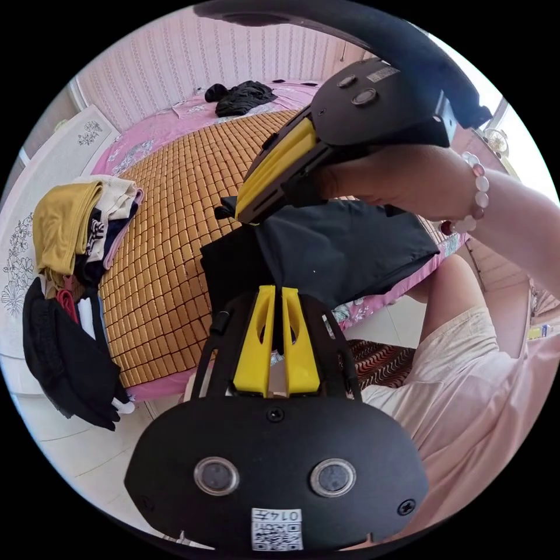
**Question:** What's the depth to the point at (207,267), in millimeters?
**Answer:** 295 millimeters

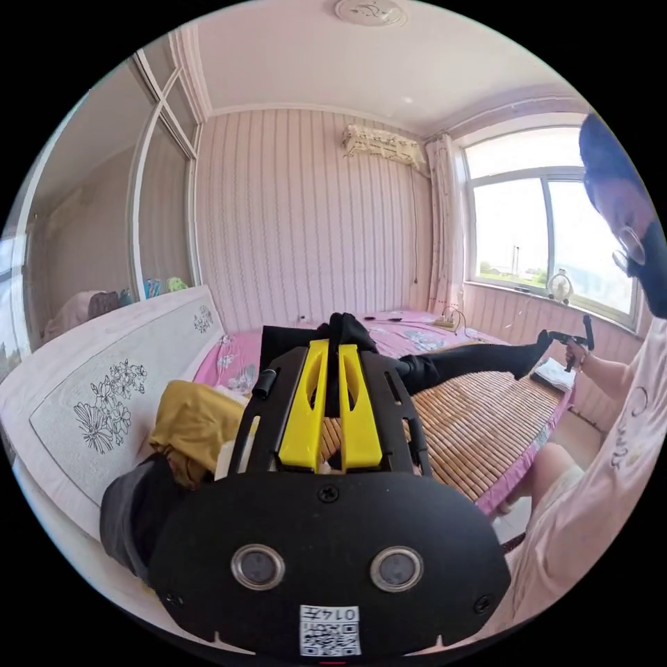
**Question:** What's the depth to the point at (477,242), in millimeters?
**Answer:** 1995 millimeters

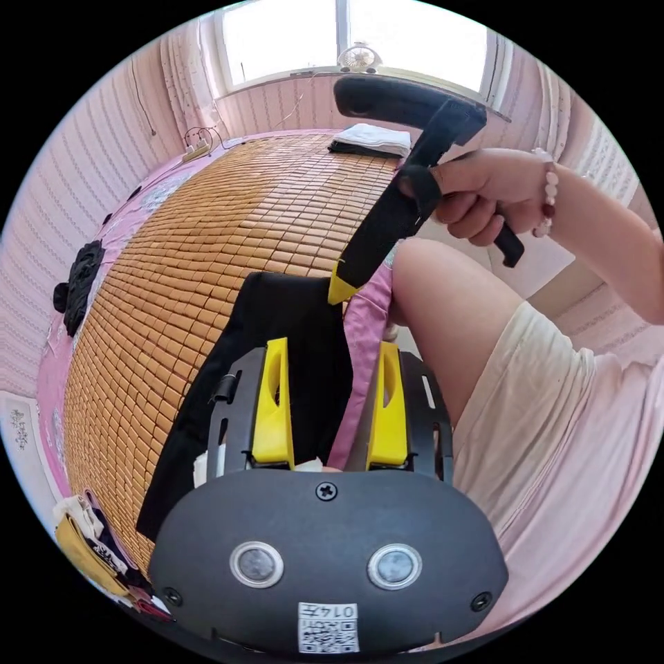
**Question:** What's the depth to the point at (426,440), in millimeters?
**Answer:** 65 millimeters

